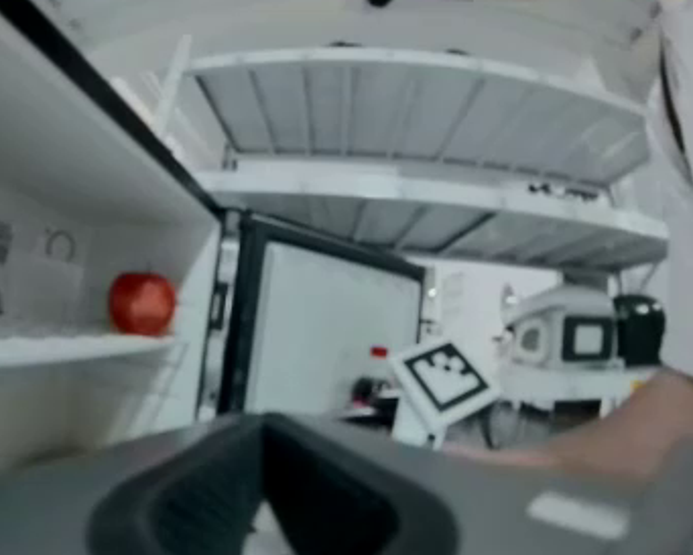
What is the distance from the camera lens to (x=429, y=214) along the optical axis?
0.806m

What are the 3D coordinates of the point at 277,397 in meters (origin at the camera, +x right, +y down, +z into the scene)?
(-0.088, 0.164, 0.395)

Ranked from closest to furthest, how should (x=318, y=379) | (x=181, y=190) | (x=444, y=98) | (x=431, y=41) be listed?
1. (x=181, y=190)
2. (x=318, y=379)
3. (x=444, y=98)
4. (x=431, y=41)

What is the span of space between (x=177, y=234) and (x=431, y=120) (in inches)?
40.08

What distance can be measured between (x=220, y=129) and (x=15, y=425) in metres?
1.200

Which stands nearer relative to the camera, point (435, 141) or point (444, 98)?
point (444, 98)

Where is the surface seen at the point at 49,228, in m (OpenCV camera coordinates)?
(-0.357, -0.058, 0.259)

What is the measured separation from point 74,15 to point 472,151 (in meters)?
2.453

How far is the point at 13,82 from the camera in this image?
0.262 ft

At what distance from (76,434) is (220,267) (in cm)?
32.5

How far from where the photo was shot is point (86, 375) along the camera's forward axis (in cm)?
30.9

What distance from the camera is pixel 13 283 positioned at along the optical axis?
8.35 inches

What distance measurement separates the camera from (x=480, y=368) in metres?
0.229

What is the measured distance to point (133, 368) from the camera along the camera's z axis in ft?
1.043

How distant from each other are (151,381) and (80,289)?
0.556ft

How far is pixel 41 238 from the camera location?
247 millimetres

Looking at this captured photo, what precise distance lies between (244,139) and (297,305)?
1042mm

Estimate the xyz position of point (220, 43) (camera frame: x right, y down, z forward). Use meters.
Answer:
(-0.619, -1.301, 1.321)

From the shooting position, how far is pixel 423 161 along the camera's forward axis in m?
1.338

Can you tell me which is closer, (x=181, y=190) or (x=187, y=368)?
(x=181, y=190)

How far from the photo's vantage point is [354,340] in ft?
1.619

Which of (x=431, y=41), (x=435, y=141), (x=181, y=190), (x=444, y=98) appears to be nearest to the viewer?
(x=181, y=190)

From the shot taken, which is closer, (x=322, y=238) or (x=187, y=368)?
(x=187, y=368)
